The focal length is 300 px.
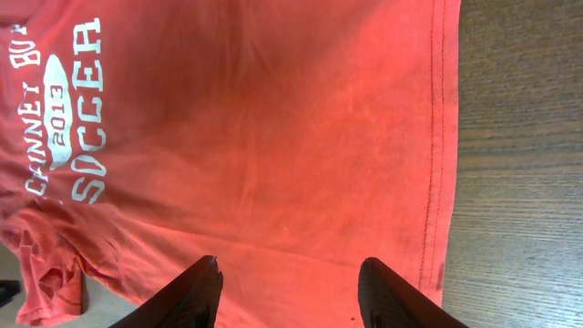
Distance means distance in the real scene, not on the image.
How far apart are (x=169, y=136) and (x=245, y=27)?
0.131m

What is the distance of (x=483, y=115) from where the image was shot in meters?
0.182

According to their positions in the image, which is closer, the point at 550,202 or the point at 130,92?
the point at 550,202

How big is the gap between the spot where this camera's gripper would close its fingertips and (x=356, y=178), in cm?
13.8

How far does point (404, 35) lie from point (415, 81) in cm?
3.1

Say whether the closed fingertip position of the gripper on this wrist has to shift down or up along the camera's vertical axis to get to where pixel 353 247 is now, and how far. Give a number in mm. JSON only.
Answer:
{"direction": "down", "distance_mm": 30}

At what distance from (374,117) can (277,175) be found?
0.301ft

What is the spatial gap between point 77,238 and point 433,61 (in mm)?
453

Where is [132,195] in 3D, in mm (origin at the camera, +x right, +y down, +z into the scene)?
(-177, 37, 333)

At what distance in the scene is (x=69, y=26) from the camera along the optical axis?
35.1 cm

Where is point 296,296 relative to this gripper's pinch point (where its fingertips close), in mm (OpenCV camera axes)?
(7, 80, 159)

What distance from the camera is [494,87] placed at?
178 mm

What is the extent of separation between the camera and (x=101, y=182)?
0.355 m

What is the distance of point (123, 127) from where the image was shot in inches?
12.91

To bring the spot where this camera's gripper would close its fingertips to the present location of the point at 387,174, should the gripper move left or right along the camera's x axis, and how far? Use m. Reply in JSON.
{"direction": "right", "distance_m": 0.071}

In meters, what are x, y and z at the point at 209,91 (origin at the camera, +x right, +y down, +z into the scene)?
(-0.072, -0.066, 0.271)

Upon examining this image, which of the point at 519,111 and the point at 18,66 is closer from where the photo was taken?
the point at 519,111

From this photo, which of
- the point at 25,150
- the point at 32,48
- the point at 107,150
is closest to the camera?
the point at 107,150

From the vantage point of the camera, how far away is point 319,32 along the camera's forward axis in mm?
222

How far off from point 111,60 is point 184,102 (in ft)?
0.385

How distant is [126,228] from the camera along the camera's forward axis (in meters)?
0.344

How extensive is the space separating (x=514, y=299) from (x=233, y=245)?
0.216 meters

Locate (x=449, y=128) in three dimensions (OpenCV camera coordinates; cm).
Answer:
(10.4, -2.3, 19.1)

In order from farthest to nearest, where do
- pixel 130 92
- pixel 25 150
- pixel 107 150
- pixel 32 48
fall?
pixel 25 150 > pixel 32 48 > pixel 107 150 > pixel 130 92

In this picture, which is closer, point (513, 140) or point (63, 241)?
point (513, 140)

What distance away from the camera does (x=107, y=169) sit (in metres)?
0.349

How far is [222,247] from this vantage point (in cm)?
28.3
